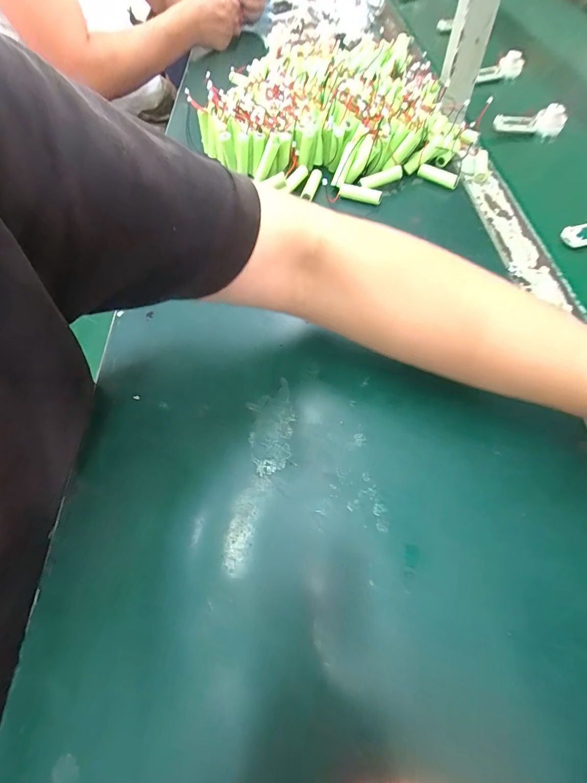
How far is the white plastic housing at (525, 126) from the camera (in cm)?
53.5
